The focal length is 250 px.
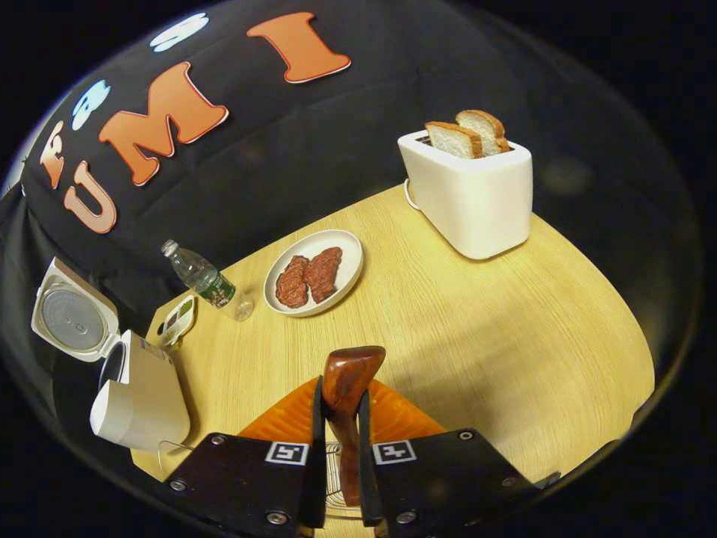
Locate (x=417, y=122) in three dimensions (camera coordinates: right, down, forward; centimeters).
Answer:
(15.8, -41.6, 48.8)

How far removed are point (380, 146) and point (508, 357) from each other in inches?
22.29

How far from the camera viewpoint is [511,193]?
8.93 inches

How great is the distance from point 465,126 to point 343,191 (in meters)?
0.42

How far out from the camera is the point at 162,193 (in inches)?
18.44

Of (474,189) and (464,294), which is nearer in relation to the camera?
(474,189)

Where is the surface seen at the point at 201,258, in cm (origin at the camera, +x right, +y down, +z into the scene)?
(-26.9, -2.1, 34.9)

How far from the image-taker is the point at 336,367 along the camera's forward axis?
0.11 meters

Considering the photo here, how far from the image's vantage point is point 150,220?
0.51m

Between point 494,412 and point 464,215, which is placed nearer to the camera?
point 494,412

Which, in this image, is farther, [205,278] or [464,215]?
[205,278]

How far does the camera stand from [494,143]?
207 millimetres

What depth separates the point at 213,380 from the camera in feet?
1.11

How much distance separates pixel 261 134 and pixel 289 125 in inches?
2.82

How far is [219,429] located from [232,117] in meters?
0.71

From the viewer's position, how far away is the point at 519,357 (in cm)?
20.5

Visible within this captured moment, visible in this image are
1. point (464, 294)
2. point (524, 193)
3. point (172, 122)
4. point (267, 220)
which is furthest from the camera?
point (267, 220)

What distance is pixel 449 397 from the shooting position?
0.21 m

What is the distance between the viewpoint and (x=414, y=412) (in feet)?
0.31

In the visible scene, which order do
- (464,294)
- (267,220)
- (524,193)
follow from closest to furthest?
(524,193) → (464,294) → (267,220)

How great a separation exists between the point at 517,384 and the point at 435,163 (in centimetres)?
29.4

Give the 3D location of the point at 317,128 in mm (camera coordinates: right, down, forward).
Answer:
(-87, -375, 467)

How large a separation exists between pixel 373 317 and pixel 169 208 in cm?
64.7
